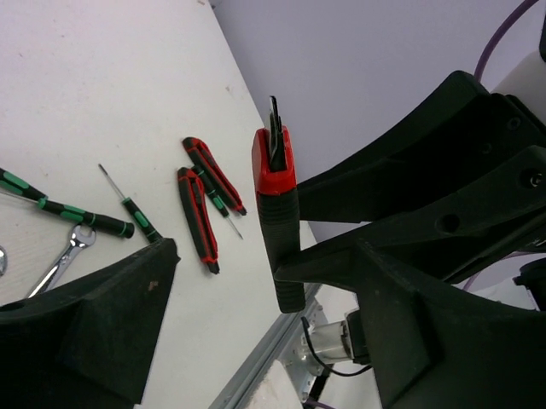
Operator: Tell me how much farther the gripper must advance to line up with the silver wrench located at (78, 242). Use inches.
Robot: 4in
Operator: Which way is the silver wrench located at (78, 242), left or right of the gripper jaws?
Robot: Left
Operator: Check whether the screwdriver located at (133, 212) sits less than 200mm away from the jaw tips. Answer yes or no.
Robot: No
